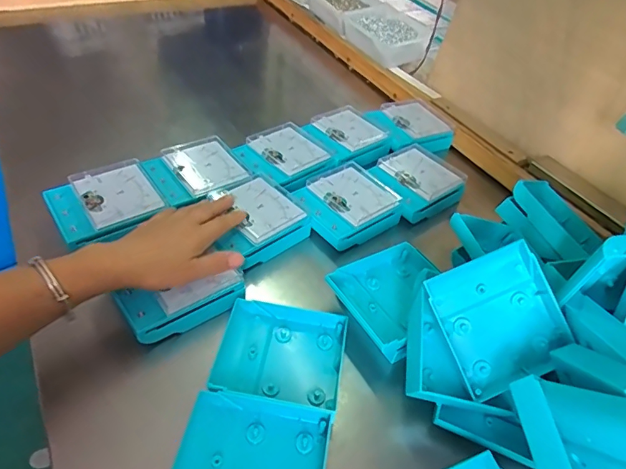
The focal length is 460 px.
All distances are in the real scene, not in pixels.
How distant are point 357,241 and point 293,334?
15.0cm

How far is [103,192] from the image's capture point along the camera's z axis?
544 millimetres

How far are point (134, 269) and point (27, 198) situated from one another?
1195mm

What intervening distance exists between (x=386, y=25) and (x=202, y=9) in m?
0.574

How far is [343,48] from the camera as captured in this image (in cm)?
95.6

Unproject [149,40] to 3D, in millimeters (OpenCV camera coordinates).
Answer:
(-460, -546, 1289)

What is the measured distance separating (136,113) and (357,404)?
1.322 meters

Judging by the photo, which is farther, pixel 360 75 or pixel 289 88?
pixel 289 88

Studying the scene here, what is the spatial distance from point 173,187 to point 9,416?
0.916m

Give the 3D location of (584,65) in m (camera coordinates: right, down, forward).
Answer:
(0.361, -0.224, 0.608)

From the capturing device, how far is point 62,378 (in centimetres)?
44.8

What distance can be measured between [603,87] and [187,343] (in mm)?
600

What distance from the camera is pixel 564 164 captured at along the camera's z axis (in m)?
0.652

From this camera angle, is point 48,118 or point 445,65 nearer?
point 445,65

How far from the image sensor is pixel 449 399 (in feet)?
1.308

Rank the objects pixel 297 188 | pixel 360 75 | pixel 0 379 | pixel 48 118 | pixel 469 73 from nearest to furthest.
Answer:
pixel 297 188 < pixel 469 73 < pixel 360 75 < pixel 0 379 < pixel 48 118

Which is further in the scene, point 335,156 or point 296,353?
point 335,156

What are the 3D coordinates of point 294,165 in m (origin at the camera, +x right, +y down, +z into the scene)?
(-0.025, -0.093, 0.617)

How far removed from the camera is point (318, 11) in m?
1.018

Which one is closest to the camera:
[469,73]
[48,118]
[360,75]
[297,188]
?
[297,188]

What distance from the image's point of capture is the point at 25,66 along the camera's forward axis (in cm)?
110.5

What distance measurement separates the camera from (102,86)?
4.283 ft

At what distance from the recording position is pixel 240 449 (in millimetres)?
375
